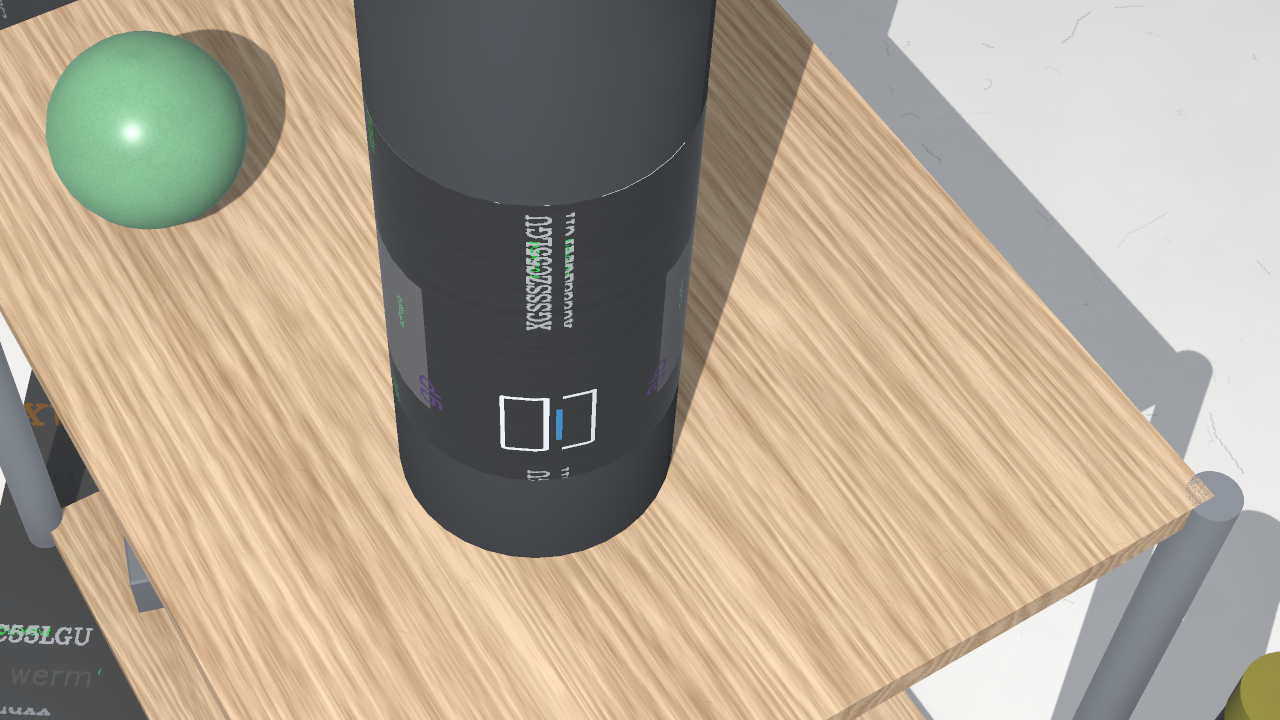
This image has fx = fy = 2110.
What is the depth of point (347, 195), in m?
0.63
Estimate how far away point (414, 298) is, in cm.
48.8
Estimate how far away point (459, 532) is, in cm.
56.4
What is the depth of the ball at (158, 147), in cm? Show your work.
Real size ≈ 5.5 cm
Opposite edges: (91, 47), (202, 213)
Size in pixels = √((202 - 91)² + (213 - 47)²) = 200 px
Depth = focal length × real size / size in pixels = 2110 × 5.5 / 200 = 58.0 cm
